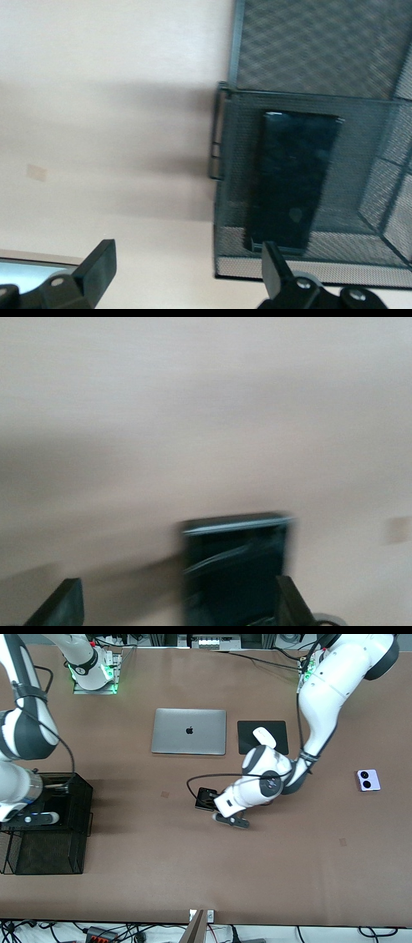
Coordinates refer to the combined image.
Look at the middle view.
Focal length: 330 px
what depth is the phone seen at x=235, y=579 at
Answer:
about 8.2 inches
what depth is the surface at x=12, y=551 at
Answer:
about 6.6 inches
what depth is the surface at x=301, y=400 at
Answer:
about 8.6 inches
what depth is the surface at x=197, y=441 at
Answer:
about 7.8 inches
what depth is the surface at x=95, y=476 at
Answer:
about 7.0 inches
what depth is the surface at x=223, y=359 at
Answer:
about 7.6 inches
